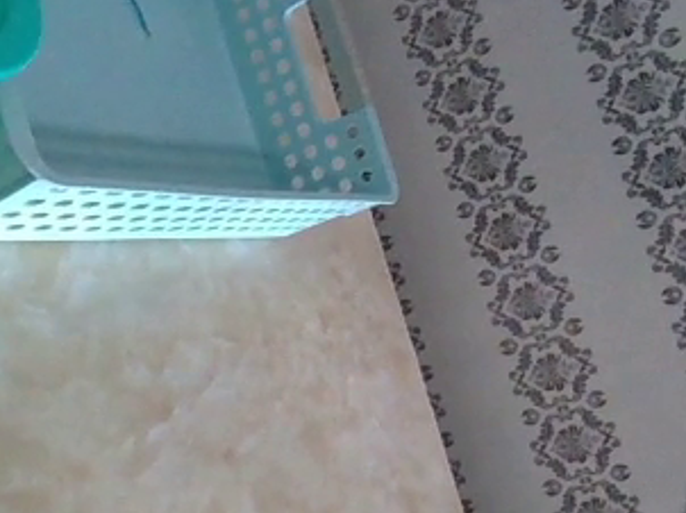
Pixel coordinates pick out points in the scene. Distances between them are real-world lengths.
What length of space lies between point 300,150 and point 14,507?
12.15 inches

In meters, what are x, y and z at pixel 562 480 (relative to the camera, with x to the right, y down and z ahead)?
(0.176, 0.180, 0.714)

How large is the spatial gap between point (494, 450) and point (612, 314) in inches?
5.87

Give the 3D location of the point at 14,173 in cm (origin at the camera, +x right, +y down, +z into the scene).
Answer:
(-12.0, -3.0, 32.5)

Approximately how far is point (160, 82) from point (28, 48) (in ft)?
0.77

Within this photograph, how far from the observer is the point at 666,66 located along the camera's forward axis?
0.68 metres

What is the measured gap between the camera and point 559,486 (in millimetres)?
715

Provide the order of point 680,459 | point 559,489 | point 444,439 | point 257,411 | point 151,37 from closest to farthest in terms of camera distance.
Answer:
1. point 257,411
2. point 151,37
3. point 680,459
4. point 559,489
5. point 444,439

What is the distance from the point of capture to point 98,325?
1.405 feet

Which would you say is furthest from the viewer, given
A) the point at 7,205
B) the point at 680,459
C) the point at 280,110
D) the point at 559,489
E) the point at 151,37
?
the point at 559,489

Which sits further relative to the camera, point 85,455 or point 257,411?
point 257,411

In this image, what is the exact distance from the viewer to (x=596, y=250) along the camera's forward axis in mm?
706

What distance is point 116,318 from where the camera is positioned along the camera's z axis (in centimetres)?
44.0

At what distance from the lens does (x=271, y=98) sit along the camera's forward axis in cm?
59.6

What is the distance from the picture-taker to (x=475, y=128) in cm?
75.8

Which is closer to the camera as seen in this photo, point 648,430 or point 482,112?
point 648,430

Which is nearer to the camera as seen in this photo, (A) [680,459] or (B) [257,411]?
(B) [257,411]

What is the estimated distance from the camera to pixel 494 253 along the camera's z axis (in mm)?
748

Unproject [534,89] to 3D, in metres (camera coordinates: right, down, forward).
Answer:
(0.150, -0.129, 0.733)

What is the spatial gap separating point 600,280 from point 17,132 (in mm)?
504

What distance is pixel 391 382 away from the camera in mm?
648

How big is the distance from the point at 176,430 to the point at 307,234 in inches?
8.35

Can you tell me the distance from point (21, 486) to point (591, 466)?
1.584ft
